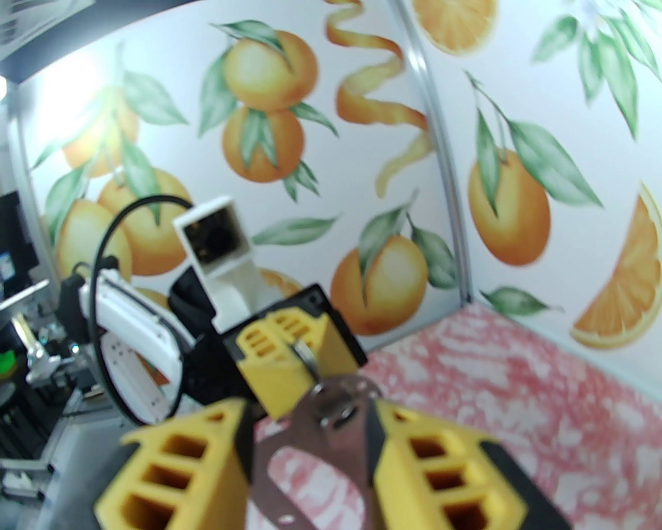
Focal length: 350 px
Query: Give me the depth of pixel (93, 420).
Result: I'd estimate 741 mm.
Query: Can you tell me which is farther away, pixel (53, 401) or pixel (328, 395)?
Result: Farther: pixel (53, 401)
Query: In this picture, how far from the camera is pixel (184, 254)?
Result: 735 mm, roughly.
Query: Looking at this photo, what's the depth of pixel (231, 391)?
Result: 201 mm or so.
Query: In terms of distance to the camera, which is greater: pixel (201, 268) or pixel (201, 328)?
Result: The more distant is pixel (201, 328).
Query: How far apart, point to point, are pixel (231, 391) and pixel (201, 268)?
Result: Around 80 mm, point to point.
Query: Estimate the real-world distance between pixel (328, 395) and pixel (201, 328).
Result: Estimated: 164 mm.
